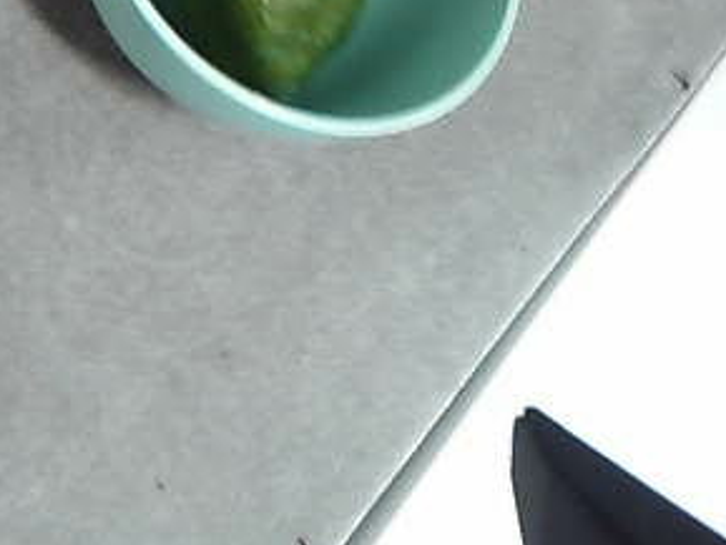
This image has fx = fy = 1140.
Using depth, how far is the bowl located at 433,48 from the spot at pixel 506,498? 13.4 centimeters
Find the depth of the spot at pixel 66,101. 29.1 centimeters
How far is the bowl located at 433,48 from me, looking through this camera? 31.5 centimeters
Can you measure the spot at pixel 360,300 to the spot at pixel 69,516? 10.3 centimeters
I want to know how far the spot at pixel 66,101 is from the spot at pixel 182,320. 6.5 centimeters
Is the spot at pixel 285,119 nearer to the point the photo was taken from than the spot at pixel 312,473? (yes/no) yes
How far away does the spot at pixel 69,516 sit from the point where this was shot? 27.8 centimeters
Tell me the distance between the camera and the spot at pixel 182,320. 30.1 centimeters
